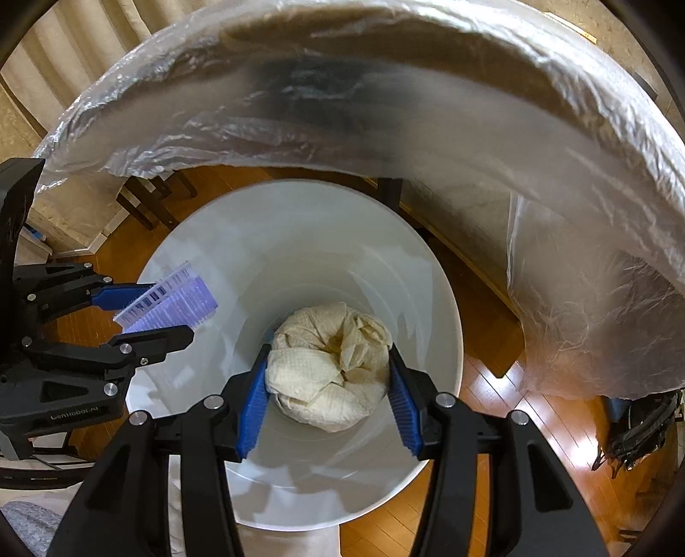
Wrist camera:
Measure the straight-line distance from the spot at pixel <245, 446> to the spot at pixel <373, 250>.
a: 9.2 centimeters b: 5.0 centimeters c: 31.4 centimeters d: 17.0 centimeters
d

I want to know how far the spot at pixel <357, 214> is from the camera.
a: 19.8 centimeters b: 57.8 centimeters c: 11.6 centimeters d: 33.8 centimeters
a

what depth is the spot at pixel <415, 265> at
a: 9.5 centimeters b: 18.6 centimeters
b

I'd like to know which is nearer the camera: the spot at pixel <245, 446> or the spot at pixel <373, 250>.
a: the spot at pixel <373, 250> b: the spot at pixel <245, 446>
b

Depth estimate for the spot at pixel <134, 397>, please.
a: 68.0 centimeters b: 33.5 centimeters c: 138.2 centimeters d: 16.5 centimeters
d

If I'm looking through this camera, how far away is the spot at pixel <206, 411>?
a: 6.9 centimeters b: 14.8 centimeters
a

